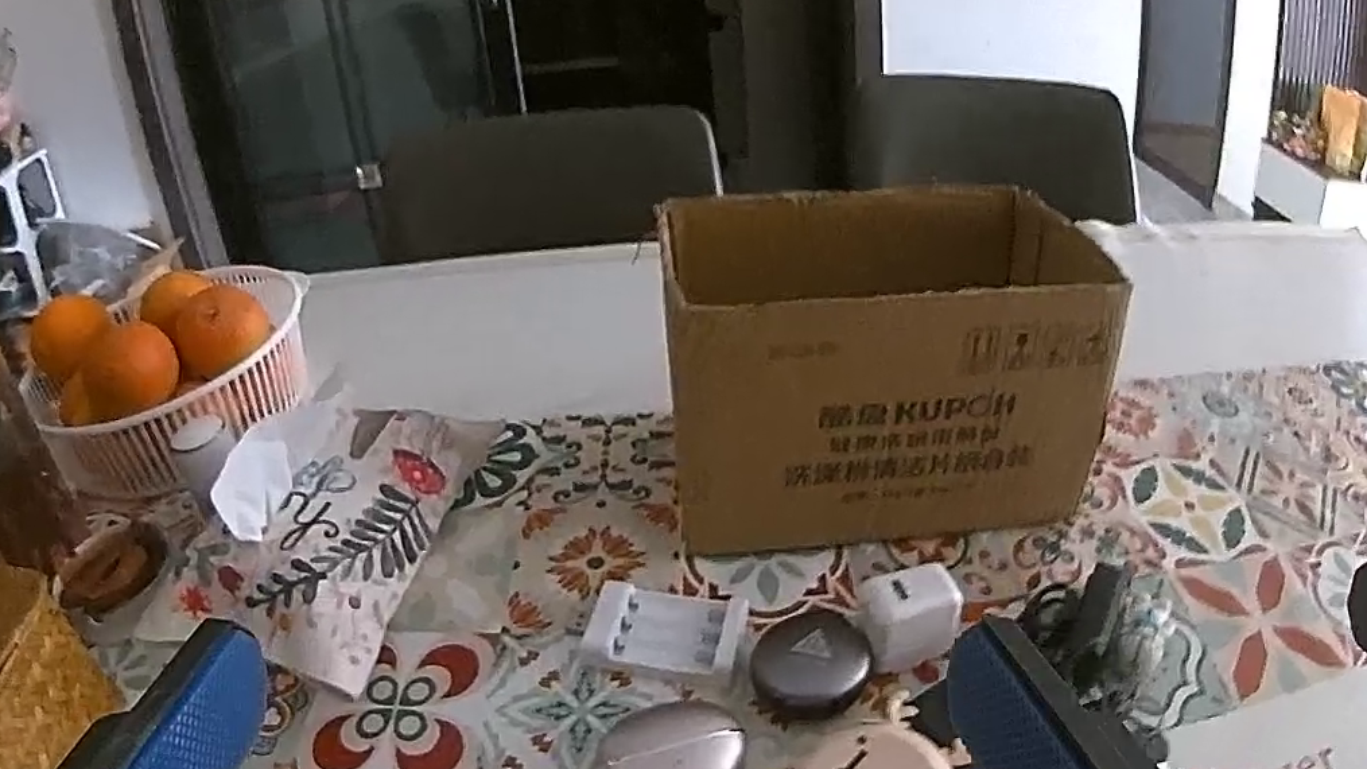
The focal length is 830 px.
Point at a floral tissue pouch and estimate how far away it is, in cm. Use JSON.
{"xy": [357, 523], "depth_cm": 41.6}
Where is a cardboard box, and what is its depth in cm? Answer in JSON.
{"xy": [881, 365], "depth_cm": 36.4}
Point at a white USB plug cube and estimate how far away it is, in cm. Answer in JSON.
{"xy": [911, 608], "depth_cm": 34.2}
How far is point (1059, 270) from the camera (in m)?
0.423
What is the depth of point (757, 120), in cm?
177.1
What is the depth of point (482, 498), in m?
0.512
